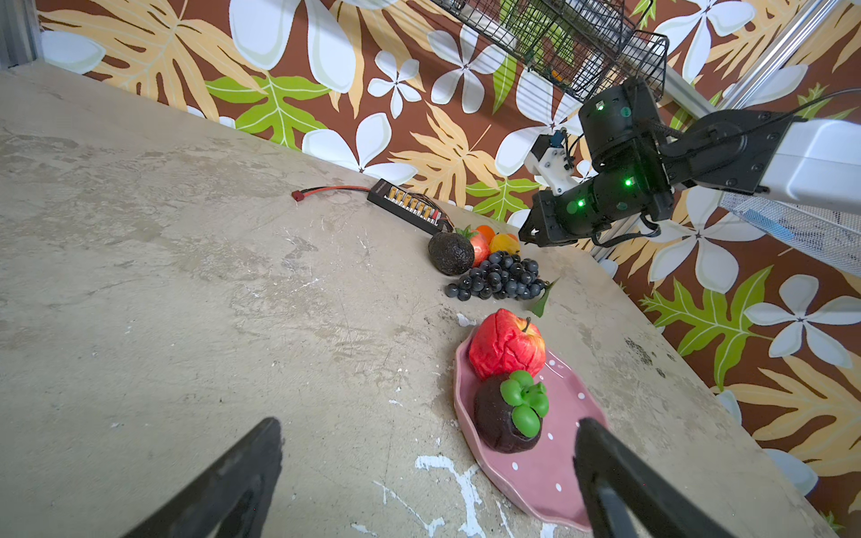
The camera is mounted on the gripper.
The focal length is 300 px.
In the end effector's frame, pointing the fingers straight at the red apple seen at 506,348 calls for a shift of 7.5 cm to the right and 10.9 cm down.
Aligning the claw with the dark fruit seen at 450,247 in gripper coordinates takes 3.1 cm to the right and 8.2 cm down.
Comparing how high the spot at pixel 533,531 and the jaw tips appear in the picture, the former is lower.
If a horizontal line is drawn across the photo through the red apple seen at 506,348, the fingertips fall below it.
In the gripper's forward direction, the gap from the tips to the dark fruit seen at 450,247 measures 32.7 cm.
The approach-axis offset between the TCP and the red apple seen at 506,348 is 16.3 cm.
